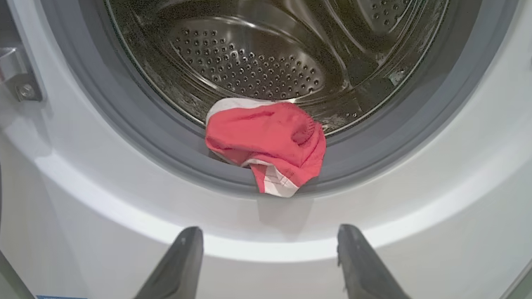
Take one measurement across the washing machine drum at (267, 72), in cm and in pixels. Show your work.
Real size ≈ 31.9 cm
Endpoints: (75, 72), (483, 72)
Size in the image = 483 − 75 = 408 px
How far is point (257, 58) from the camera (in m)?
0.626
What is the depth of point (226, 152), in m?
0.334
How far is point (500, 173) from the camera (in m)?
0.315
